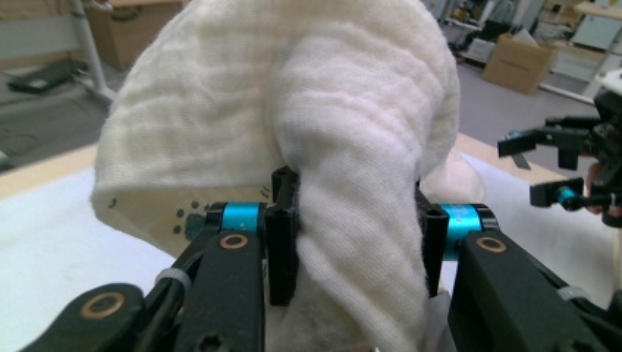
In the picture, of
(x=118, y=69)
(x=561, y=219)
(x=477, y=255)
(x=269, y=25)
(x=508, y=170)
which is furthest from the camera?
(x=118, y=69)

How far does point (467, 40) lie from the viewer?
10.674 feet

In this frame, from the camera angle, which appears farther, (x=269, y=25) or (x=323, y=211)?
(x=269, y=25)

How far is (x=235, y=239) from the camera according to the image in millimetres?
73

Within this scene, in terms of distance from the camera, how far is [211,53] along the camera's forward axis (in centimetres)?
11.9

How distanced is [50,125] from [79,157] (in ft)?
5.06

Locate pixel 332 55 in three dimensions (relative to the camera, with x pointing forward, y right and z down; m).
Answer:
(0.098, 0.006, -0.037)

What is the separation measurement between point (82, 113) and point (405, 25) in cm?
200.7

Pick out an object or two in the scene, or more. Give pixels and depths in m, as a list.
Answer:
- cloth (323, 125): 0.086 m

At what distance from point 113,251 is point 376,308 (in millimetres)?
285

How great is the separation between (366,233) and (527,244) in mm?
363

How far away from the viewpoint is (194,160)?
119mm

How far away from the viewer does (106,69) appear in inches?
82.27

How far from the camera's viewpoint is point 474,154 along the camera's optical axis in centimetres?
51.1

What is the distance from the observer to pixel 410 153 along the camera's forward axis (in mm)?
88

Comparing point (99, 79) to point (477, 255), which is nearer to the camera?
point (477, 255)

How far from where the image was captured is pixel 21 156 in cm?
134.3

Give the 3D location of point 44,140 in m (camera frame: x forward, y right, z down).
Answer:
(1.450, -1.225, -0.165)
